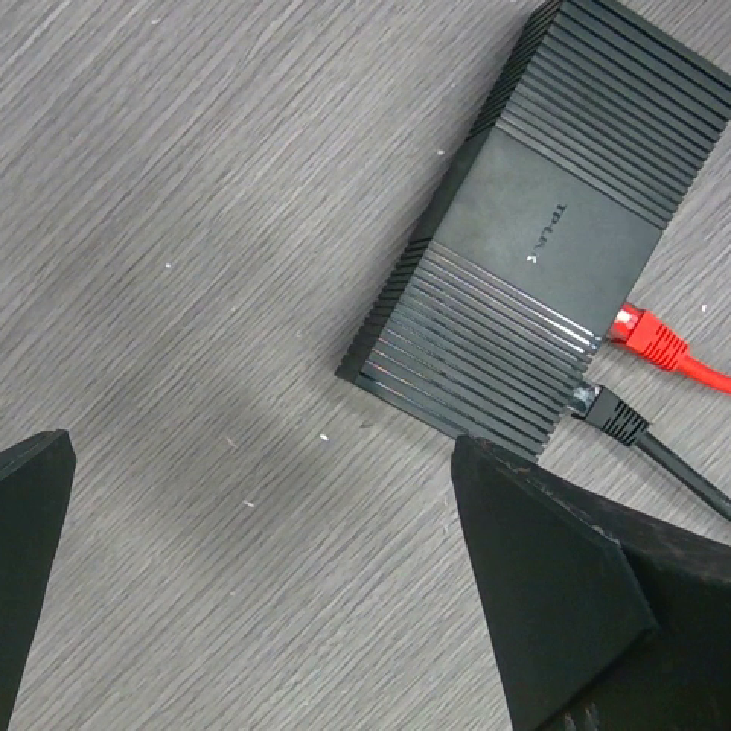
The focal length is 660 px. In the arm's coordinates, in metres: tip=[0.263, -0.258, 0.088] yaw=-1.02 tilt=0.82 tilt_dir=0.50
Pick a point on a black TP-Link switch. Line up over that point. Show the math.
Black TP-Link switch: pixel (606, 113)
Spot straight below the gripper: (247, 408)
Offset right in the picture ≈ 0.108 m
Offset up in the picture ≈ 0.093 m
Picture right, in the arm's axes = (cos(yaw), sin(yaw)) = (cos(-1.02), sin(-1.02)) = (0.523, -0.852)
Picture up, in the arm's axes = (-sin(yaw), cos(yaw)) = (0.852, 0.523)
Move = offset right * picture right + offset up * picture up = 0.108 * (0.523, -0.852) + 0.093 * (0.852, 0.523) = (0.136, -0.043) m
Goal = tip + move = (0.263, -0.258) + (0.136, -0.043) = (0.399, -0.301) m
Distance to move = sqrt(0.136^2 + (-0.043)^2) = 0.143 m
Already lined up (within 0.02 m)? 0.143 >= 0.02, so no
